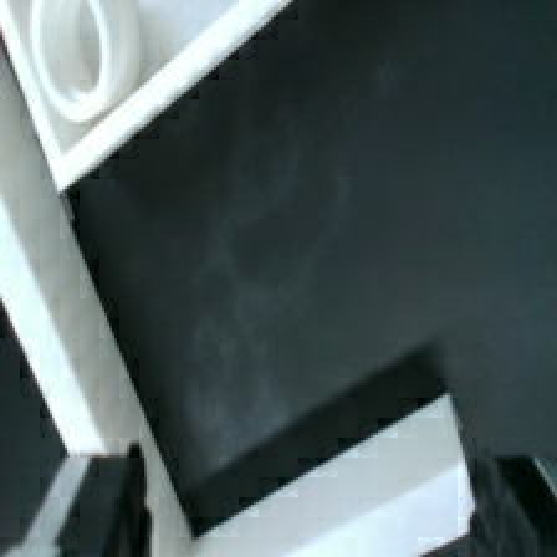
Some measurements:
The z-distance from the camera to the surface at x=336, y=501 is 18.6 centimetres.
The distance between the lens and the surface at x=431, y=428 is 18.2 centimetres.
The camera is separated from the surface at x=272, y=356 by 19.6 centimetres.
